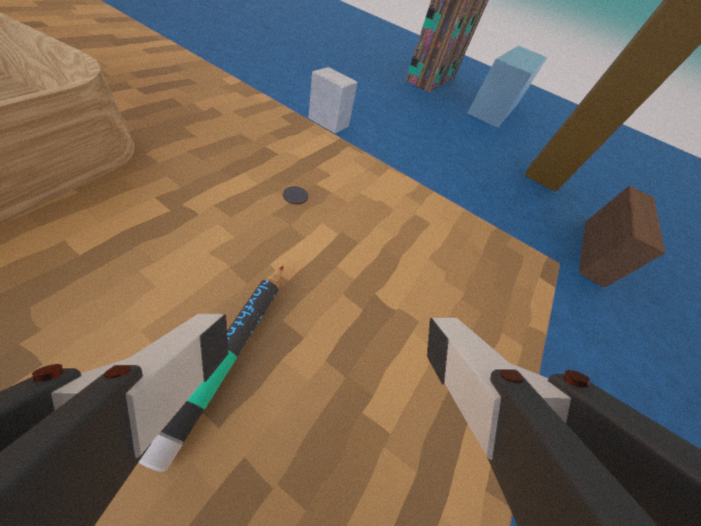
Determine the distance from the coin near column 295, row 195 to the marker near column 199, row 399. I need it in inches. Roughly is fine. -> 6 inches
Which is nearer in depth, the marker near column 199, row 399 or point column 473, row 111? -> the marker near column 199, row 399
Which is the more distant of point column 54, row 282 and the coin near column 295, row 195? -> the coin near column 295, row 195
